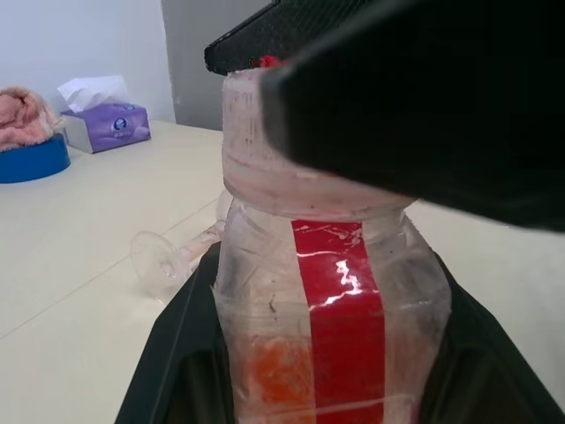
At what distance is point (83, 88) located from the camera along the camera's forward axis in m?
0.62

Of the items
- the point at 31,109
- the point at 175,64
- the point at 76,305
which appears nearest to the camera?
the point at 76,305

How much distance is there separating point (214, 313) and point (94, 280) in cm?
28.7

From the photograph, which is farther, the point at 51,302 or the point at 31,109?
the point at 31,109

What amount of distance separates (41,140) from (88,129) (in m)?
0.10

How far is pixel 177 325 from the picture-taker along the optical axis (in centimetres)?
6.1

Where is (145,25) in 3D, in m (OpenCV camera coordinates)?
(-0.311, -0.429, 0.775)

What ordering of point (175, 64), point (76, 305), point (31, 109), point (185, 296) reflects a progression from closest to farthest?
point (185, 296) < point (76, 305) < point (31, 109) < point (175, 64)

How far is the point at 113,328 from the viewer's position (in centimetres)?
25.4

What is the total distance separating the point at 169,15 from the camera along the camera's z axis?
801mm

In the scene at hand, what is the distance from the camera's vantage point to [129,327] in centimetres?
25.4

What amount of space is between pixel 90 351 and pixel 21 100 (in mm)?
479

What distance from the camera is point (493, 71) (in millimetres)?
43

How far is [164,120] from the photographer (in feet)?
2.94

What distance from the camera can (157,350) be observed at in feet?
0.19

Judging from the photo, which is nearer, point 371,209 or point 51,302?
point 371,209

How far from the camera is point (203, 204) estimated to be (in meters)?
0.43

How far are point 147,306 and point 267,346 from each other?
0.800ft

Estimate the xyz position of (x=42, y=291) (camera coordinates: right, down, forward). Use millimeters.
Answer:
(-203, 65, 290)

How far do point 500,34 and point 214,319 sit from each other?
0.06 metres

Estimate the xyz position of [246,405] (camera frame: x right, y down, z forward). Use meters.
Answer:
(-0.006, 0.034, 0.062)

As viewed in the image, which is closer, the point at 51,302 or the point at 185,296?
the point at 185,296

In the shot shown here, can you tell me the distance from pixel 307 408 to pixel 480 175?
47 mm
